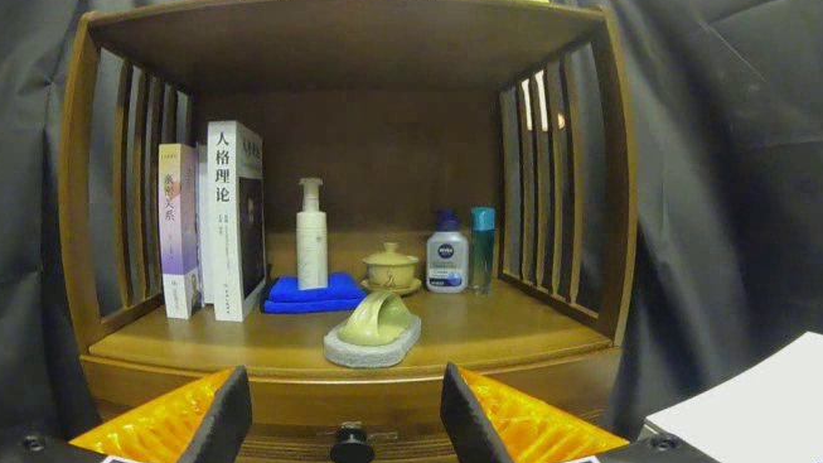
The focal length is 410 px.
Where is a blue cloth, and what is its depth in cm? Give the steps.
Position in the image: (332, 298)
Edge pixels: (269, 296), (363, 290)
Size in pixels = √((363 - 269)² + (296 - 290)²) = 94 px
Actual size ≈ 12.3 cm
Distance from the camera = focal length × actual size / size in pixels = 410 × 12.3 / 94 = 53.6 cm
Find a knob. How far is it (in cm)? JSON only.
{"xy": [349, 453], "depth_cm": 28.2}
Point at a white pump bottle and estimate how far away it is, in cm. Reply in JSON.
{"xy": [310, 220], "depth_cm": 57.9}
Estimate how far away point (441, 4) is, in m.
0.347
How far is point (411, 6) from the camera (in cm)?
35.5
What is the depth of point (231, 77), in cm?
56.5
